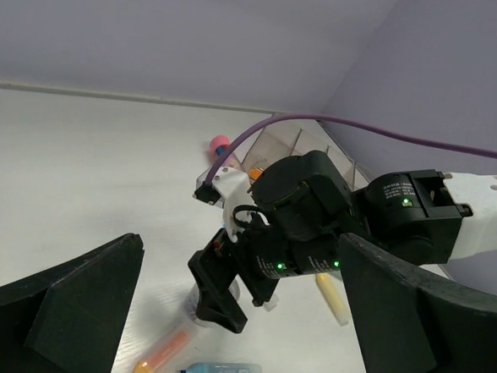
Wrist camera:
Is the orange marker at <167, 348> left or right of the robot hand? Left, as far as I can tell.
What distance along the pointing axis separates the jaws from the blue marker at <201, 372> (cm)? 0.7 cm more.
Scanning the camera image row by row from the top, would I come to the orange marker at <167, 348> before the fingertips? No.
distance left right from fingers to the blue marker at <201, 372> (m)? 0.053 m left or so.
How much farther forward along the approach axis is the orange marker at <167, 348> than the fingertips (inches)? About 1.1 in along the axis.
